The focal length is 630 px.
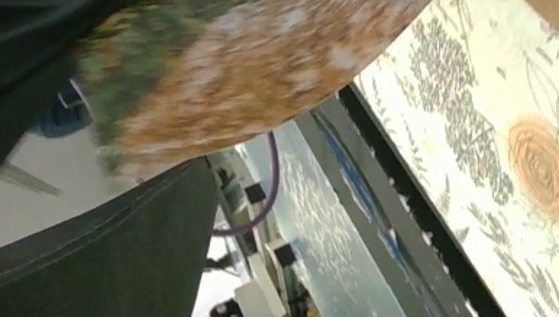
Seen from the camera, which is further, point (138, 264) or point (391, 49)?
point (391, 49)

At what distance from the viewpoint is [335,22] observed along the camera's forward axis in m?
0.192

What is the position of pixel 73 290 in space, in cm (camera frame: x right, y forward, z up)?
(-2.7, 9.4, -1.8)

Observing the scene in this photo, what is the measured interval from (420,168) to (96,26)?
17.7cm

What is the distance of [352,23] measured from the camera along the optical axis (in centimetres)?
19.0

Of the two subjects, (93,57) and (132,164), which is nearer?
(132,164)

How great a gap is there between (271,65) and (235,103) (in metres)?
0.016

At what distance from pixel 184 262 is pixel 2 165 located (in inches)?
4.29

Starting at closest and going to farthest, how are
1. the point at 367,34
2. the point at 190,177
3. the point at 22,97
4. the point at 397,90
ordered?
the point at 190,177
the point at 367,34
the point at 22,97
the point at 397,90

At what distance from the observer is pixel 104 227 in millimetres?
106

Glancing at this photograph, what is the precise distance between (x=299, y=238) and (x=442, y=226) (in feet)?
1.551

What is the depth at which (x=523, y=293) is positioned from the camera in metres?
0.269

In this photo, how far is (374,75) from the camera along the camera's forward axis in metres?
0.336

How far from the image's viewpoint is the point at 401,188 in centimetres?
37.5

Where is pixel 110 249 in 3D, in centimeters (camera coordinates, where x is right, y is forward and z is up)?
(-2.5, 10.4, -1.4)

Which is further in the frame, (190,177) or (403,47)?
(403,47)

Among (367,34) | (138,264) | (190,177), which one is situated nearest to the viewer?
(138,264)

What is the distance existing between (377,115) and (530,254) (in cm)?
13.5

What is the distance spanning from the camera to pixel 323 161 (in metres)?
0.506

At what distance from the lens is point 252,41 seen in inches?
7.79

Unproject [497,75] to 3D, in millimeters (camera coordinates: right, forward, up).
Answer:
(79, 217, 30)

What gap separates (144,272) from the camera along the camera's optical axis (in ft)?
0.379

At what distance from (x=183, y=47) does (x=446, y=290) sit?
0.233 metres
